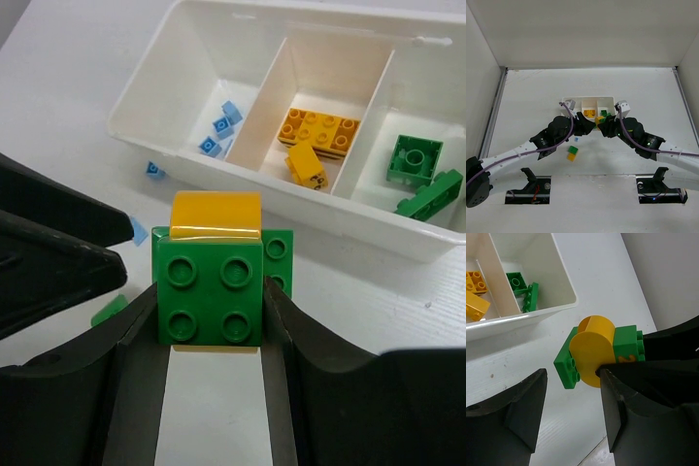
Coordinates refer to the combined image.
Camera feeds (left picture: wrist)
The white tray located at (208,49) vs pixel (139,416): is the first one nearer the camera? No.
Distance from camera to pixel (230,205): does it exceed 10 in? No.
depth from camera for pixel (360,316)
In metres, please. 0.289 m.
